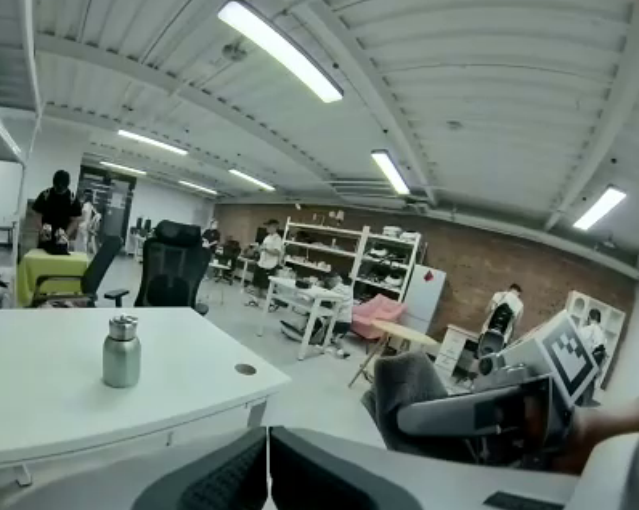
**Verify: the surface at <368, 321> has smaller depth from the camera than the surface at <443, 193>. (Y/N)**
Y

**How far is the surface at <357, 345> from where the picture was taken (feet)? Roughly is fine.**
It's 12ft away.

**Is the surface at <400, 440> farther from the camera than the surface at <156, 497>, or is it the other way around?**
That's the surface at <400, 440>.

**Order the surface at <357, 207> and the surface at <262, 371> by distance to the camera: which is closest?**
The surface at <262, 371>.

